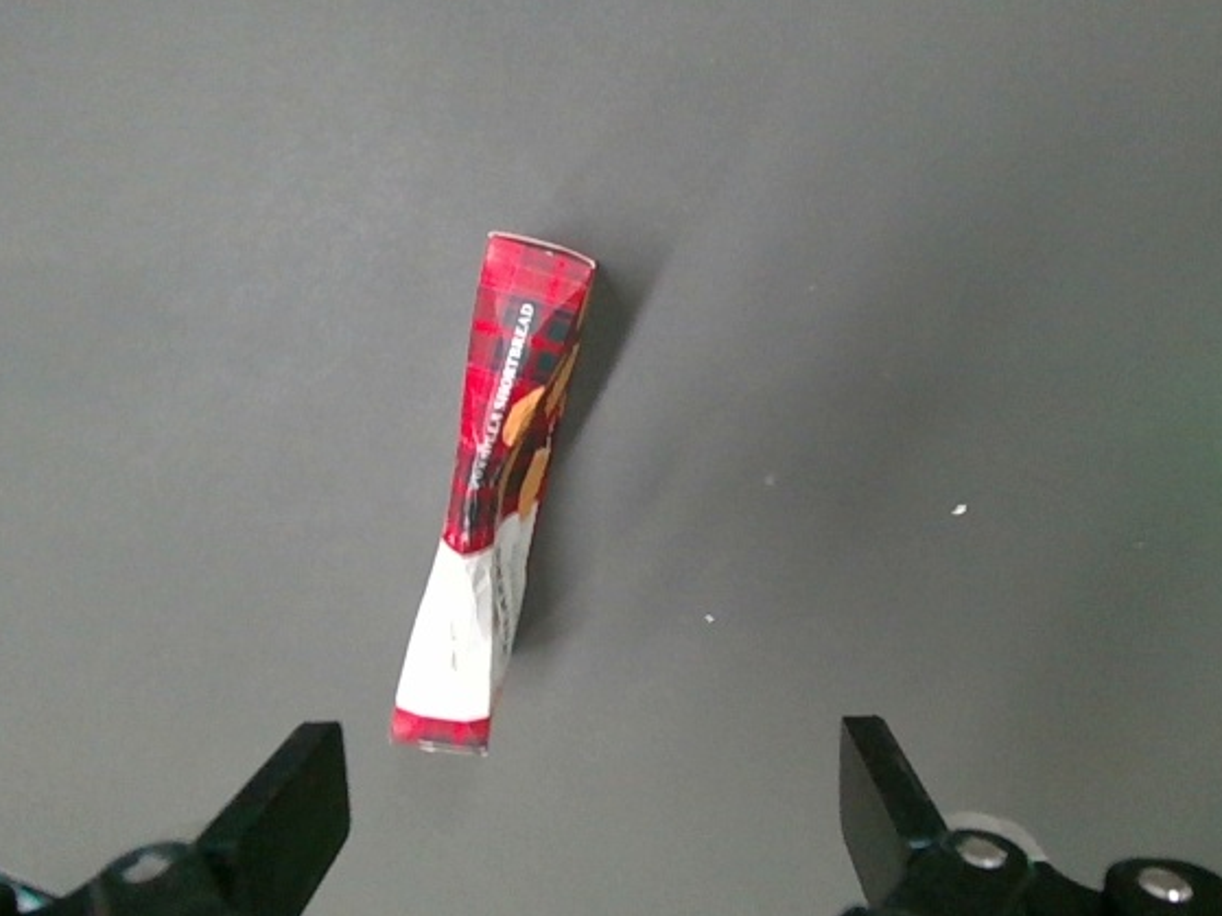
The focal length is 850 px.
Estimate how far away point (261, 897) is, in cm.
11.7
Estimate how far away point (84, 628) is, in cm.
43.1
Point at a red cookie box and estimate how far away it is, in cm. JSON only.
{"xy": [495, 486], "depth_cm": 33.4}
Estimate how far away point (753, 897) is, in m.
0.51
